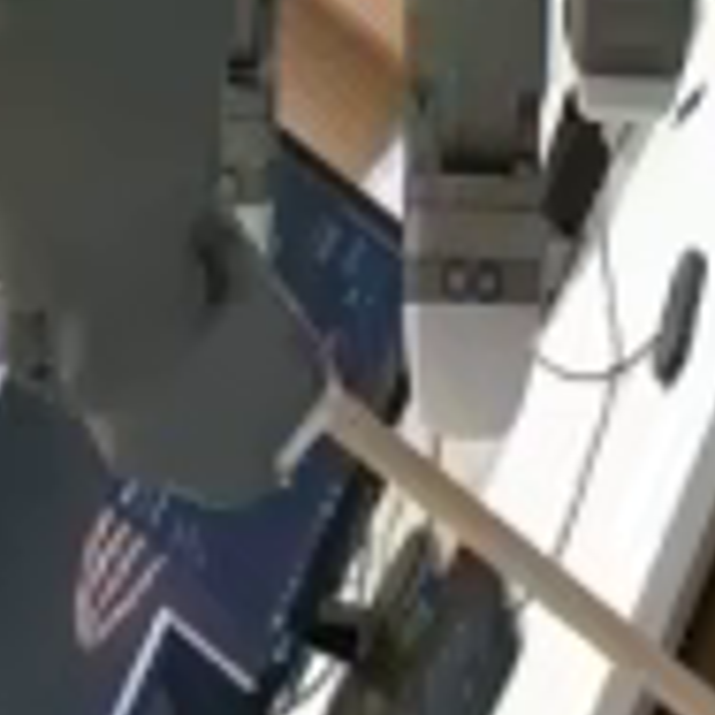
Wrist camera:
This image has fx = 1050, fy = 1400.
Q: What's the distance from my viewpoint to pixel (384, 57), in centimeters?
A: In this image, the depth of pixel (384, 57) is roughly 245.9 centimeters.
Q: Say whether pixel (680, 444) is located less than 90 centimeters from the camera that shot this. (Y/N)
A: Y
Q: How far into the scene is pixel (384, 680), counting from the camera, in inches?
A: Seen from the camera, pixel (384, 680) lies at a depth of 33.2 inches.
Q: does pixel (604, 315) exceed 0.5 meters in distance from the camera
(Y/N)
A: Y
